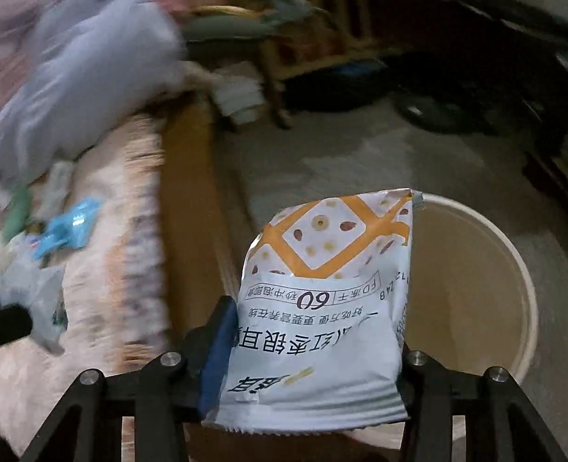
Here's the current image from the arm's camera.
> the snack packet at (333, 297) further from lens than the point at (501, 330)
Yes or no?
No.
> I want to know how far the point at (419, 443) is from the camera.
4.4 cm.
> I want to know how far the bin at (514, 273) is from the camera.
22.5 cm.
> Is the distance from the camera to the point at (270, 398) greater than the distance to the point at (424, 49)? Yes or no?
No.
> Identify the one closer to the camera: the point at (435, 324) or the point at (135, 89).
The point at (135, 89).
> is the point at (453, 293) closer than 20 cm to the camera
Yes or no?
No.
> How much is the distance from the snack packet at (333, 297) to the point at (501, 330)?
27.6 cm.
